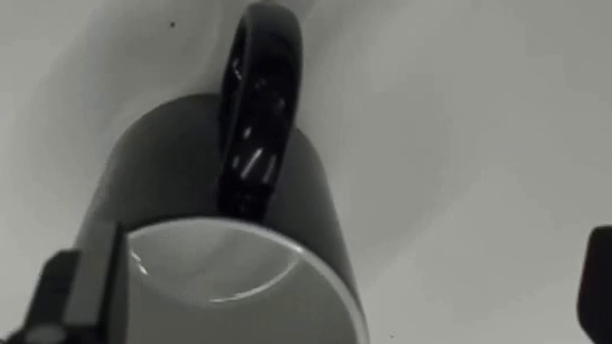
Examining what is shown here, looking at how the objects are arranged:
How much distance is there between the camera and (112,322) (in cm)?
12.6

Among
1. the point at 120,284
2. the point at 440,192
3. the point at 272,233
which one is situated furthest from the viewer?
the point at 440,192

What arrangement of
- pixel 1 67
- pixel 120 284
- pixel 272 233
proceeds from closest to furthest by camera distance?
1. pixel 120 284
2. pixel 272 233
3. pixel 1 67

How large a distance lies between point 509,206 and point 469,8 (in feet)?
0.24

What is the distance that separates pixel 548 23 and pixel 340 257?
118 millimetres

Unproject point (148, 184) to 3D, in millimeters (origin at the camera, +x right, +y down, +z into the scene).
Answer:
(-41, 3, 213)

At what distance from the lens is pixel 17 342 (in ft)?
0.37

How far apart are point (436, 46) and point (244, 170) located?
0.11 metres

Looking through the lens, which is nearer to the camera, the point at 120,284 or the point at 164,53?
the point at 120,284

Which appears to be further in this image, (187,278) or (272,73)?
(187,278)

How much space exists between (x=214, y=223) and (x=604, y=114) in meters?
0.16

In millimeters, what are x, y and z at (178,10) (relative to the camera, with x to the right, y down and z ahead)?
(-42, -53, 272)

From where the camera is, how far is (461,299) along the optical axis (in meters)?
0.32

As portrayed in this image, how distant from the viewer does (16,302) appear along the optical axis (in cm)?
30.6

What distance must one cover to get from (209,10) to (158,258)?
83mm

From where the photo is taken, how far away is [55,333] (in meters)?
0.11

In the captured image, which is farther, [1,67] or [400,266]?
[400,266]

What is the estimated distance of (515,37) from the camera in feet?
0.92

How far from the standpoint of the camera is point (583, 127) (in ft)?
0.97

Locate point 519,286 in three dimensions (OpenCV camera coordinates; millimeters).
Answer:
(75, 41, 315)

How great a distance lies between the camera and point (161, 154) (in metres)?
0.23

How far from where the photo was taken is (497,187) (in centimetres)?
30.0

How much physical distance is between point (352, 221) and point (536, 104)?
0.238 feet
